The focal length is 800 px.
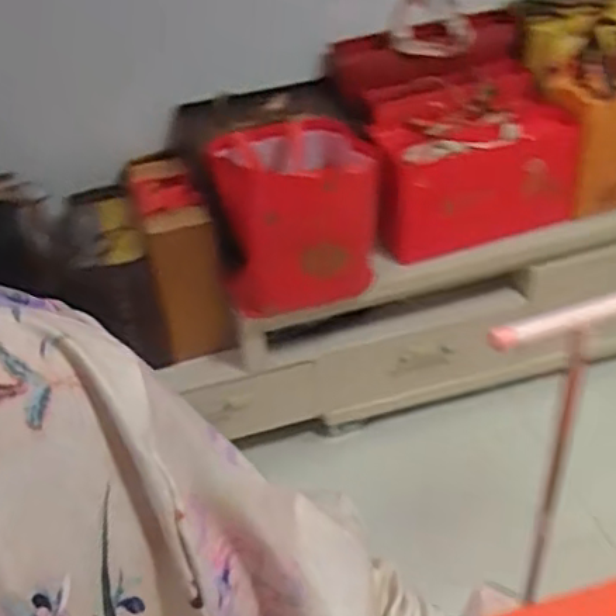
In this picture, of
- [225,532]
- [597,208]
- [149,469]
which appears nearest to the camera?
[149,469]

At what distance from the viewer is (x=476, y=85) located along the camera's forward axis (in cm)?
166.4

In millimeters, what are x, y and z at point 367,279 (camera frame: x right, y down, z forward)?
(119, -57, 1582)

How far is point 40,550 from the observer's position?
0.677 feet

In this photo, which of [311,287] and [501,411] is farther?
[501,411]

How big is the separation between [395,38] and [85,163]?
72.7cm

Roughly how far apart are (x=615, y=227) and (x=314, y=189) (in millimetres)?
764

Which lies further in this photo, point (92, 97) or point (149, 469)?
point (92, 97)

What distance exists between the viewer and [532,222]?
1.65 meters

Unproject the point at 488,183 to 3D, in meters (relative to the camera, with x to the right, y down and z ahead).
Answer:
(0.363, -0.250, 1.596)

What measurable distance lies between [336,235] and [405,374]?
0.46 m

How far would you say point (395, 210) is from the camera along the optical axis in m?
1.66

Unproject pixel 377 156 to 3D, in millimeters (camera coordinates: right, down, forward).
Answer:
(127, -275, 1452)

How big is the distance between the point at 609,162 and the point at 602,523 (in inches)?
29.72

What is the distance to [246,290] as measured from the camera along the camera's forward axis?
1.52 m

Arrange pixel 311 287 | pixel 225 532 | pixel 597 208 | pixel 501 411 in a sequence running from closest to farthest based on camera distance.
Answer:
pixel 225 532
pixel 311 287
pixel 597 208
pixel 501 411

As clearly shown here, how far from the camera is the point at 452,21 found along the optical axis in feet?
5.66

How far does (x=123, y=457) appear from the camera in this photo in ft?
0.75

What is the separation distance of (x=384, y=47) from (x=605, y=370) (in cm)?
91.6

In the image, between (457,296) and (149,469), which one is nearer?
(149,469)

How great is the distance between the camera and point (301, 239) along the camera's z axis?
146.5 cm

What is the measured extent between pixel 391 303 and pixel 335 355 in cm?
18.6

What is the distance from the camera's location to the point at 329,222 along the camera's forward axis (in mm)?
1433
